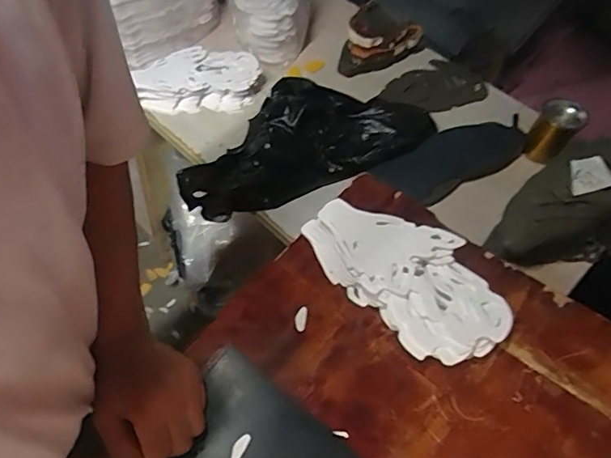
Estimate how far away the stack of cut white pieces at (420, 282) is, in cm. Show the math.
Endpoints: (329, 201), (492, 350)
Actual size: about 26.0 cm
Size in pixels = sqrt((492 - 329)^2 + (350 - 201)^2) = 221 px
Focal length: about 510 px
Distance from the camera = focal length * actual size / size in pixels = 510 * 26.0 / 221 = 60.0 cm
